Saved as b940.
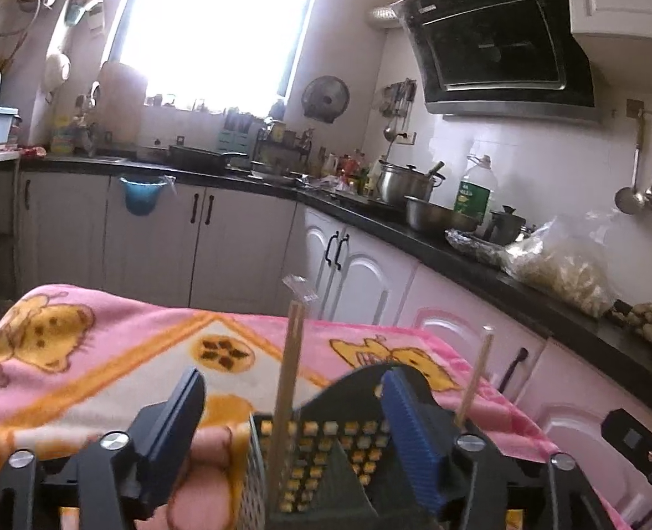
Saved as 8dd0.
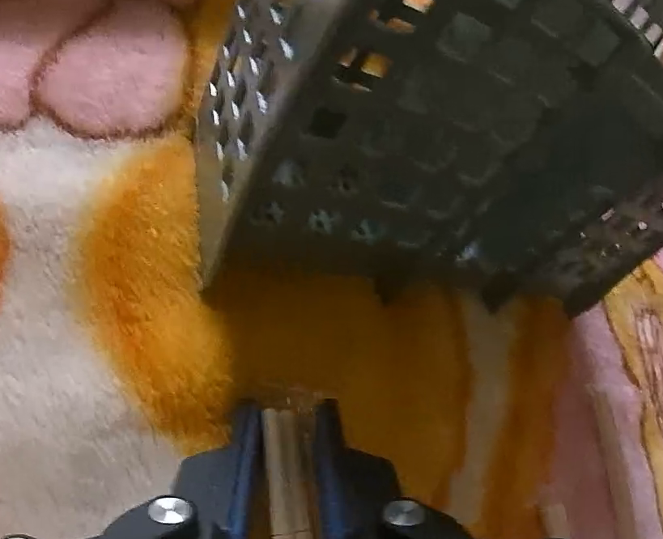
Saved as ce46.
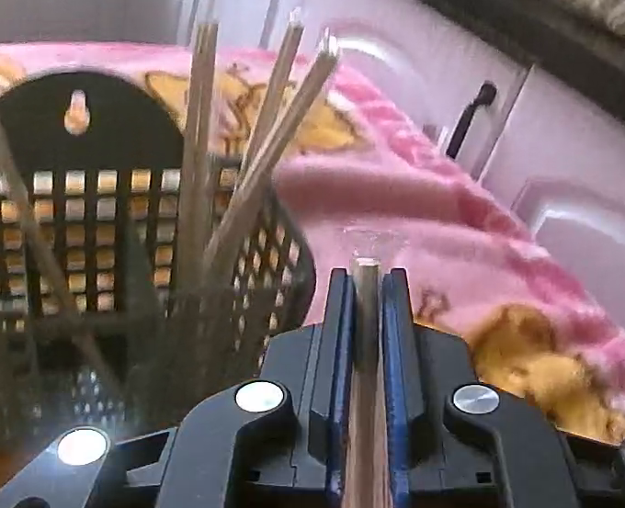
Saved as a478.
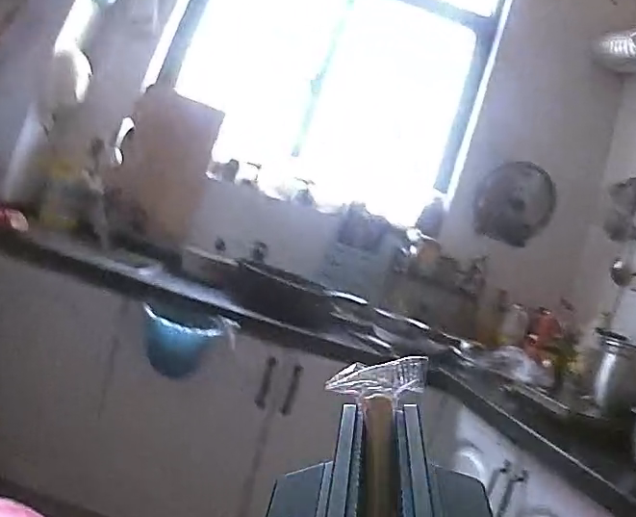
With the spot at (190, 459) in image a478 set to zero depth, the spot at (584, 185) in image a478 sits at sixty-five centimetres.
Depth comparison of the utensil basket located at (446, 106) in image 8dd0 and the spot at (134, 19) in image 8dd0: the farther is the spot at (134, 19) in image 8dd0.
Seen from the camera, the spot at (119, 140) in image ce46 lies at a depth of twenty-three centimetres.
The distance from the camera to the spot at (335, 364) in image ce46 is nine centimetres.
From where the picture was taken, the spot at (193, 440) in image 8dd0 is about eleven centimetres away.
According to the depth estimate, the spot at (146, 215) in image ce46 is twenty-six centimetres from the camera.
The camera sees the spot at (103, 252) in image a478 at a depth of one hundred sixty centimetres.
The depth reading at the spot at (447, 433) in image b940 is eight centimetres.
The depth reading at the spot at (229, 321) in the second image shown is thirteen centimetres.
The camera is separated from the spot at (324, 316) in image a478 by one hundred sixty centimetres.
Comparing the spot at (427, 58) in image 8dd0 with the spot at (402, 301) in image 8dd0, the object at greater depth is the spot at (402, 301) in image 8dd0.
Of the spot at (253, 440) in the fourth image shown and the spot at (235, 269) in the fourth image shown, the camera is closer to the spot at (253, 440) in the fourth image shown.
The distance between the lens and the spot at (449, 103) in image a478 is two hundred eleven centimetres.
